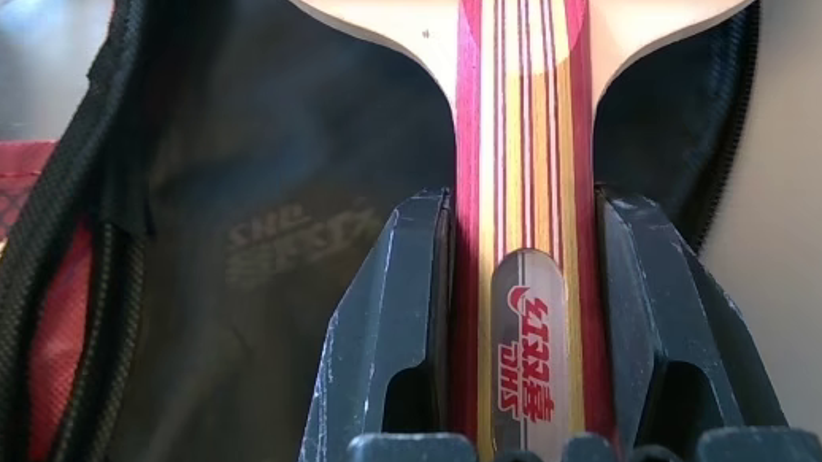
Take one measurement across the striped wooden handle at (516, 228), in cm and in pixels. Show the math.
True size ≈ 2.3 cm
Edges: (459, 228), (594, 228)
Apparent size = 594 − 459 = 135 px
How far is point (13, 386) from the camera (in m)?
0.133
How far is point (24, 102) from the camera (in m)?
0.173
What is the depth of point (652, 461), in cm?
6.1
